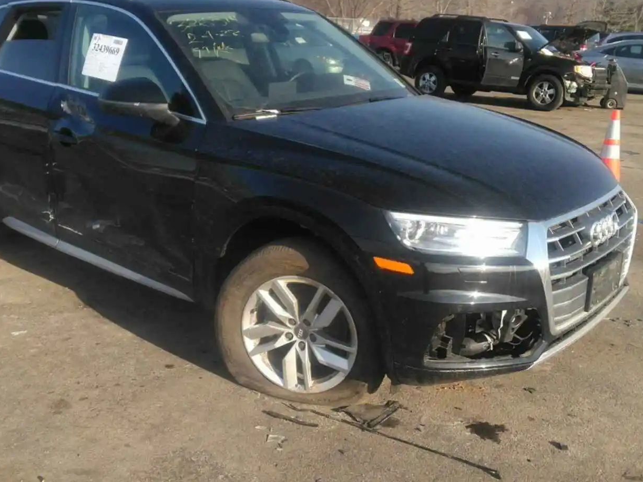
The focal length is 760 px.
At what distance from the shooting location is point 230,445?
3.18 m

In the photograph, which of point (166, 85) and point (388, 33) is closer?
point (166, 85)

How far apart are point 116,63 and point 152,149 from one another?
2.09 ft

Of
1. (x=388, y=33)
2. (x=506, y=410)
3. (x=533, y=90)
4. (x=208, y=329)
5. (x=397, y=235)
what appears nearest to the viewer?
(x=397, y=235)

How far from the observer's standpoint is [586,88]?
623 inches

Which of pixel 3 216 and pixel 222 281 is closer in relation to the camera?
pixel 222 281

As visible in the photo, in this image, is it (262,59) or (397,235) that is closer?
(397,235)

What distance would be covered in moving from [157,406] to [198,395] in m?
0.20

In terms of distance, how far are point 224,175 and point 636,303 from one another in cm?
291

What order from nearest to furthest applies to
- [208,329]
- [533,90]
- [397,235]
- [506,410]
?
[397,235], [506,410], [208,329], [533,90]

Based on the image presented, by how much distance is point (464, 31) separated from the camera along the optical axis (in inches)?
634

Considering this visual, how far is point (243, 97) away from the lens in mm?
3690

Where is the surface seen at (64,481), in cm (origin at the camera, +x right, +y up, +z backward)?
(-98, -92, -294)

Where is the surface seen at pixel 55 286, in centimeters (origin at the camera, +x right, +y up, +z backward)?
(-169, -29, -482)

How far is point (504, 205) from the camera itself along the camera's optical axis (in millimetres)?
3033

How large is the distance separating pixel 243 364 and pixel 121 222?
3.39 feet

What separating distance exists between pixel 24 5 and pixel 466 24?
1284 cm

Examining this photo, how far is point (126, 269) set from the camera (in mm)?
4035

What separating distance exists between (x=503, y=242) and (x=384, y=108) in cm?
125

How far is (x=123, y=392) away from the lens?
11.7 ft

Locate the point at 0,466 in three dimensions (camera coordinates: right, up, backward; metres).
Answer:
(-1.26, -0.89, -3.01)

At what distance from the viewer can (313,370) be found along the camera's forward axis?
11.3 feet

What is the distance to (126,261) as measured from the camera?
401 centimetres
